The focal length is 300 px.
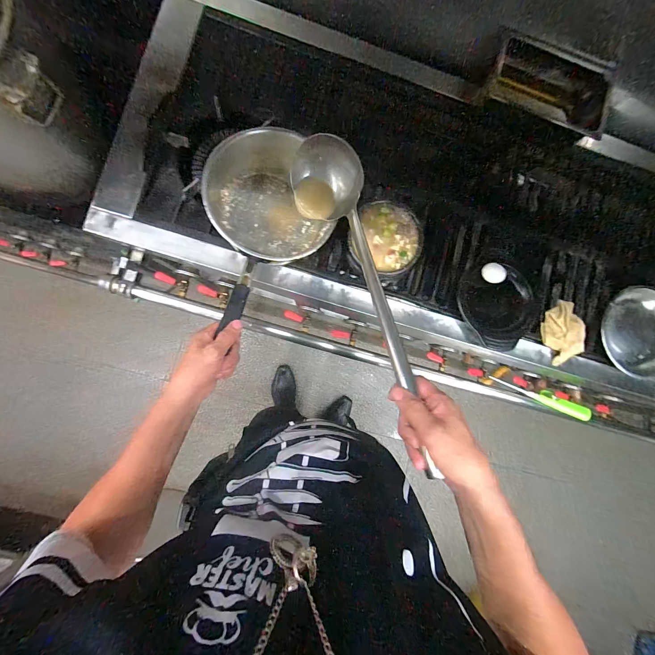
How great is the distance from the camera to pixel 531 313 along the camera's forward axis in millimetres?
676

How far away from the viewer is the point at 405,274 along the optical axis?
68.2cm

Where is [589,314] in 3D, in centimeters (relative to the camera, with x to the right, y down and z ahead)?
(63.8, -3.1, 73.0)

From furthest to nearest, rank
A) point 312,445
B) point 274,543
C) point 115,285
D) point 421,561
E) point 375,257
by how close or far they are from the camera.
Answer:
1. point 115,285
2. point 375,257
3. point 312,445
4. point 421,561
5. point 274,543

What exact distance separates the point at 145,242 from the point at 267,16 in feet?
1.897

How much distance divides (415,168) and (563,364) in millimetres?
578

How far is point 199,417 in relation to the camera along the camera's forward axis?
1.302 m

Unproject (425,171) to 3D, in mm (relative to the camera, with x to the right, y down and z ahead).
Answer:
(228, -362, 695)

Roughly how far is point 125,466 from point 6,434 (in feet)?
4.710

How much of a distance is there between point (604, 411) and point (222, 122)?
46.39 inches

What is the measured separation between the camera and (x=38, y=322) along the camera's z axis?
129.5 centimetres

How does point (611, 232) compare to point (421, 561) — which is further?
point (611, 232)

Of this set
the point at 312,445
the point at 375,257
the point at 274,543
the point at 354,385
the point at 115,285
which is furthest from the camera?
the point at 354,385

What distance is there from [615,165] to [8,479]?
7.571 ft

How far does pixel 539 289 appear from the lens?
680mm

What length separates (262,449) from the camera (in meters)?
0.401

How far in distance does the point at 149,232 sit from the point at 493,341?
30.57 inches

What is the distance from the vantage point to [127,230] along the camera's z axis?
615 mm

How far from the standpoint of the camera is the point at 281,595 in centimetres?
21.1

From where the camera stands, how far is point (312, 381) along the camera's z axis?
1.395m

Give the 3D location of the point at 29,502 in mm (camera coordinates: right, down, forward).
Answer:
(-1298, 764, 1304)

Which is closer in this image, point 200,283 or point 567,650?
point 567,650

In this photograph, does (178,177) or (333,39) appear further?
(333,39)
